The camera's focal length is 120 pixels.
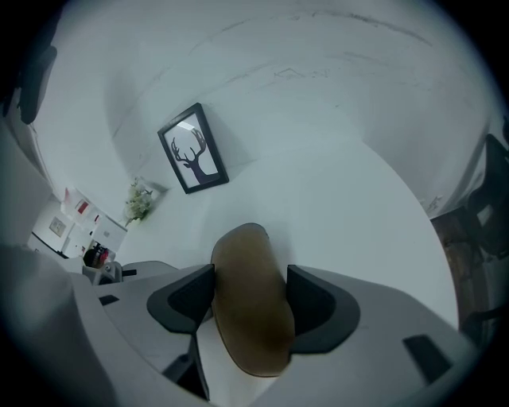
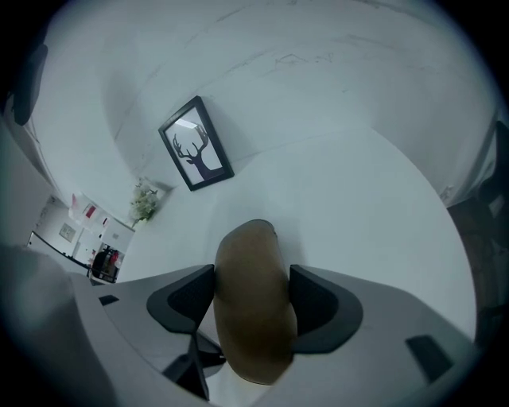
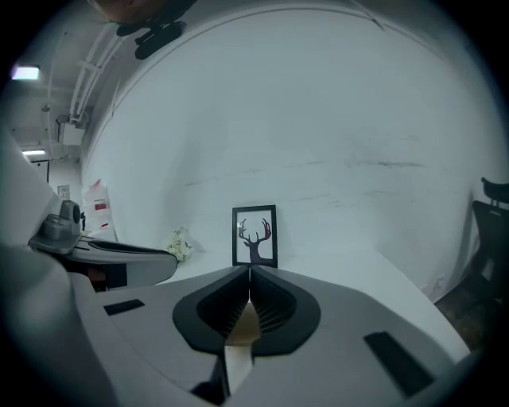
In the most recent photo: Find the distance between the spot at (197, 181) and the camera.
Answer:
46.0cm
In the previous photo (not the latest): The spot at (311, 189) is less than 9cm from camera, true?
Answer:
no
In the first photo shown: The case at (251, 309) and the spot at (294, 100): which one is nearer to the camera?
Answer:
the case at (251, 309)
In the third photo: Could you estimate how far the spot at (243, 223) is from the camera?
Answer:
40.7cm
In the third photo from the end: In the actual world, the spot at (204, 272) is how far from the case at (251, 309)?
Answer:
4.3cm
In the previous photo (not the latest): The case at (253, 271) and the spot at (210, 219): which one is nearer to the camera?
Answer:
the case at (253, 271)
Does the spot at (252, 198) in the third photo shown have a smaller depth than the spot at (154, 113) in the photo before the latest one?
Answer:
no
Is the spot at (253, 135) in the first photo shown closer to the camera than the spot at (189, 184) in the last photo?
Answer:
yes
